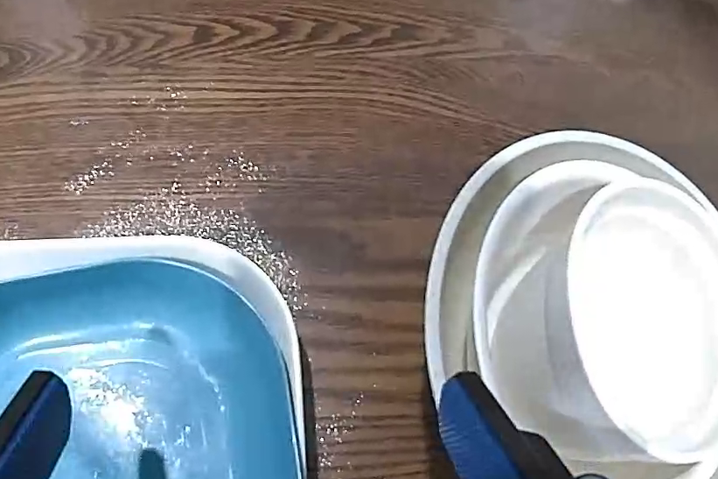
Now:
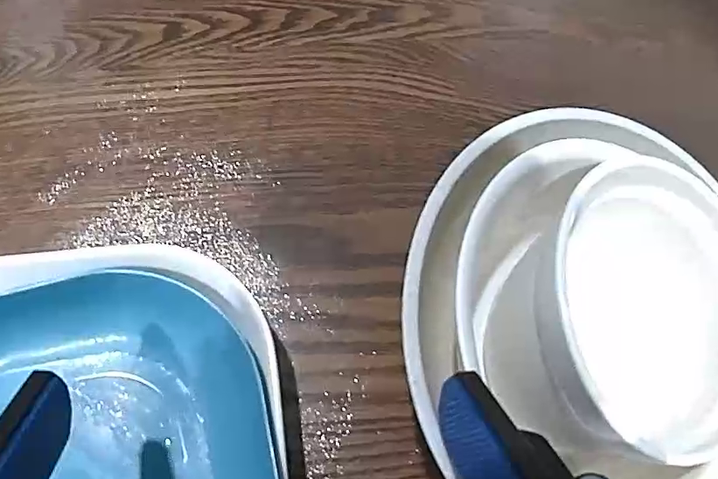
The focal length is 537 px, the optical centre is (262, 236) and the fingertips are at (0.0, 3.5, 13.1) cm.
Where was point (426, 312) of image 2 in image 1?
[447, 319]
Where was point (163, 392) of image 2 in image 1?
[186, 380]
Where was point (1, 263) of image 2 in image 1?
[28, 246]
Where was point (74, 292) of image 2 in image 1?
[102, 279]
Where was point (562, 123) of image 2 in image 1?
[574, 145]
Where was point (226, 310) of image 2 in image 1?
[255, 303]
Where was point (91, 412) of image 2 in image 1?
[113, 396]
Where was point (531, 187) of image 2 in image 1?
[543, 204]
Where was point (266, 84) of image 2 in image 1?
[292, 92]
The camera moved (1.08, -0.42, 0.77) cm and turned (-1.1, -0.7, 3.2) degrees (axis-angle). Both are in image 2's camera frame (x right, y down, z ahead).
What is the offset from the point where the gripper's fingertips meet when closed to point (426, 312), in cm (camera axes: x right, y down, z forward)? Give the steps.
Same point in image 1: (447, 319)
Lens distortion: too large to triangulate
Depth by eye ≈ 13.2 cm
Right of the camera ≈ 4.2 cm
Down from the camera ≈ 1.9 cm
From the fingertips = (right, down, depth) - fingertips = (4.2, 1.9, 13.2) - (0.0, 3.5, 13.1) = (4.2, -1.6, 0.1) cm
Between the fingers? maybe
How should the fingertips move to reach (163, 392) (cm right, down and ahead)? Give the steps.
Same point in image 1: (186, 380)
Lens distortion: small
Without the rotation = (186, 380) rotated by (1.1, 0.7, -3.2) degrees = (201, 373)
Disparity in x = 201 - 163 = 38 px
Pixels from centre = 201 - 262 = -61 px
Depth = (focal length × move right - pixels from centre × move ahead) / disparity = (537 × 1.08 - (-61) × 0.77) / 38 = (579.96 - (-46.97)) / 38 = 626.93 / 38 = 16.5 cm
Right of the camera ≈ -3.2 cm
Down from the camera ≈ 5.0 cm
From the fingertips = (right, down, depth) - fingertips = (-3.2, 5.0, 16.5) - (0.0, 3.5, 13.1) = (-3.2, 1.5, 3.4) cm
Between the fingers? no
